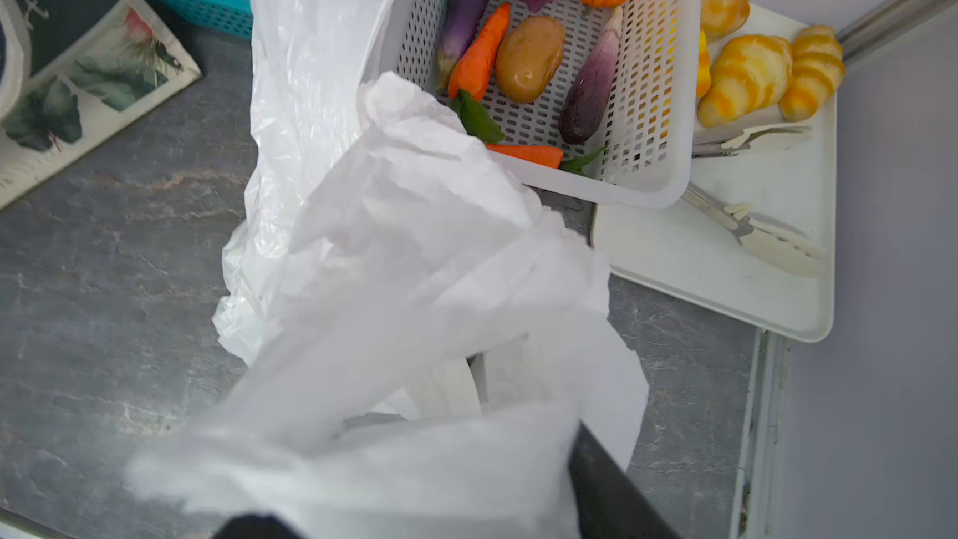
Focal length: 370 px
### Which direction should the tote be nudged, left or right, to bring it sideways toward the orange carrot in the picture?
right

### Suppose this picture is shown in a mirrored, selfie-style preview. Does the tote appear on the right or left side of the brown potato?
right

